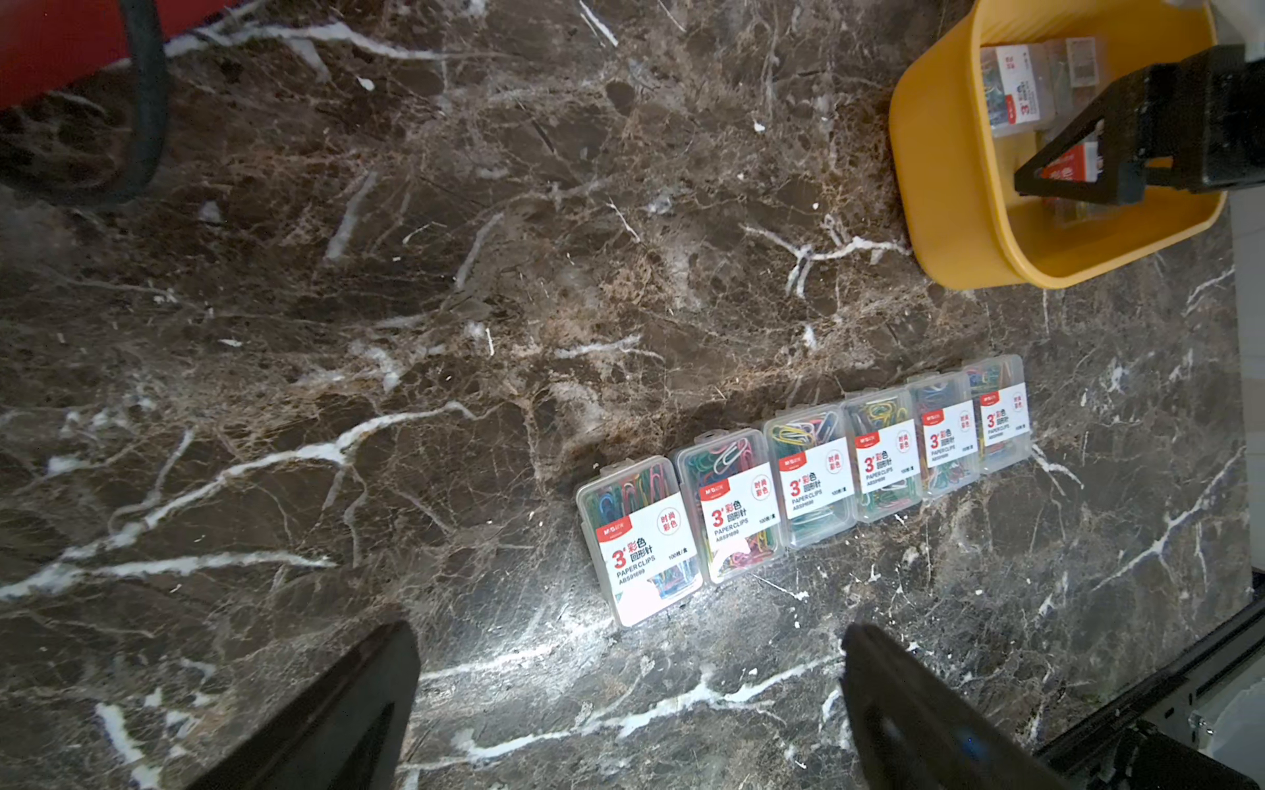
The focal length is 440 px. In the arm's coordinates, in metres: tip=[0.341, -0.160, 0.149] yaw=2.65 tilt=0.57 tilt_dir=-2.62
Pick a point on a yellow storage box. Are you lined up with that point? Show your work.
Yellow storage box: pixel (945, 172)
Going straight down, the gripper lands at: (540, 502)
Offset right in the image: about 0.231 m
Offset up in the image: about 0.172 m
Image right, in the arm's axes = (cos(yaw), sin(yaw)) = (cos(2.65), sin(2.65)) = (-0.882, 0.472)
Image up, in the arm's axes = (-sin(yaw), cos(yaw)) = (-0.472, -0.882)
Move = offset right * image right + offset up * image up = 0.231 * (-0.882, 0.472) + 0.172 * (-0.472, -0.882) = (-0.285, -0.043) m
New position = tip + move = (0.341, -0.160) + (-0.285, -0.043) = (0.056, -0.203) m
Distance to move = sqrt((-0.285)^2 + (-0.043)^2) = 0.288 m
Lined up (within 0.02 m)? 0.288 >= 0.02, so no
